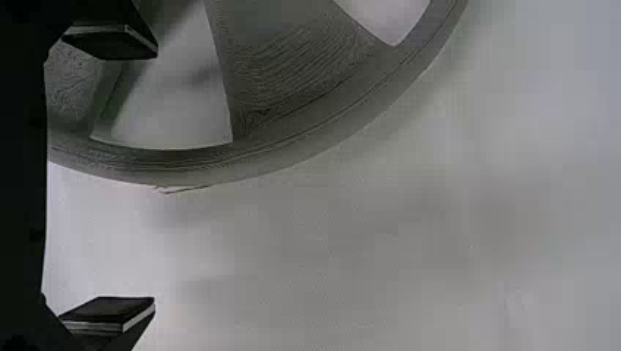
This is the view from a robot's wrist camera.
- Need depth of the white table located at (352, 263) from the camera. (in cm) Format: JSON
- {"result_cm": 17.4}
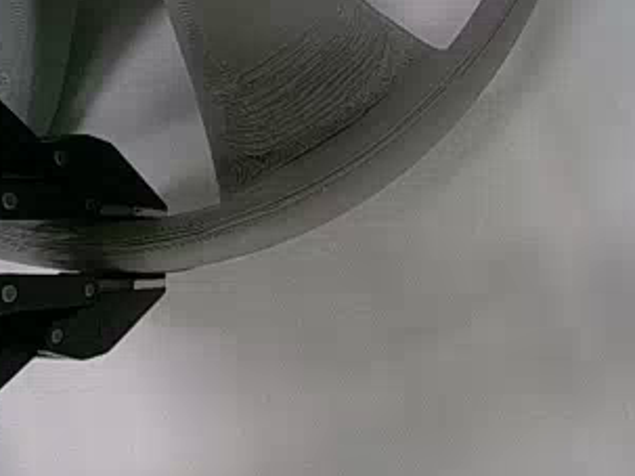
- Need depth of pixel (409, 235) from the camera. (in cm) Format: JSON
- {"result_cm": 17.0}
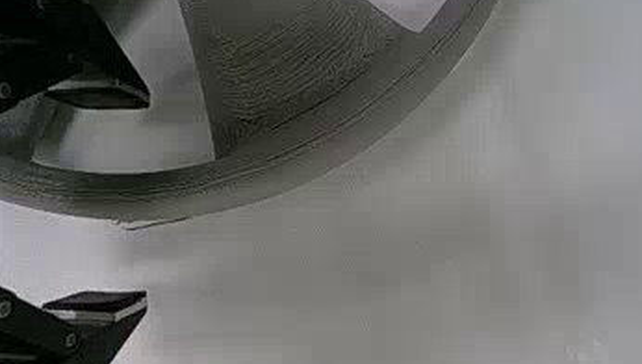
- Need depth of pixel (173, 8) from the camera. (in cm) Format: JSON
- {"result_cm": 18.3}
